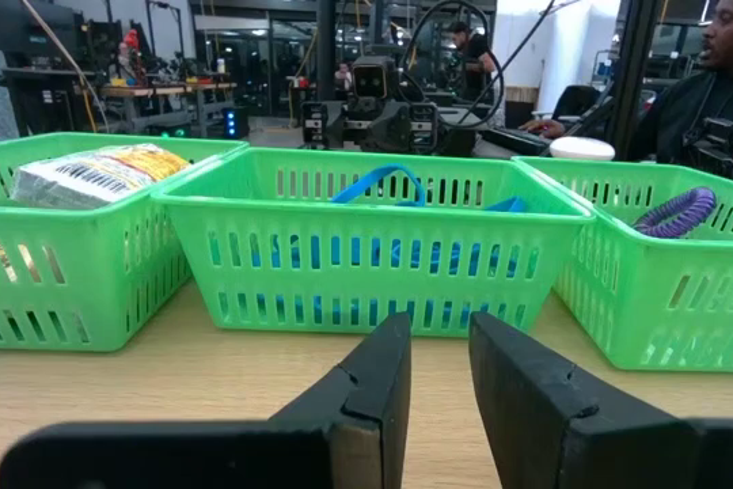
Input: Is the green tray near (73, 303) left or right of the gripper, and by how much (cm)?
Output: Left 12.0 cm
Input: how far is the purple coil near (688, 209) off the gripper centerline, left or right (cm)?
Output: Right 14.8 cm
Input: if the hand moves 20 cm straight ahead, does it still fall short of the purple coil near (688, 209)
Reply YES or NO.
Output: NO
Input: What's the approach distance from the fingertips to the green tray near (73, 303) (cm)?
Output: 3.5 cm
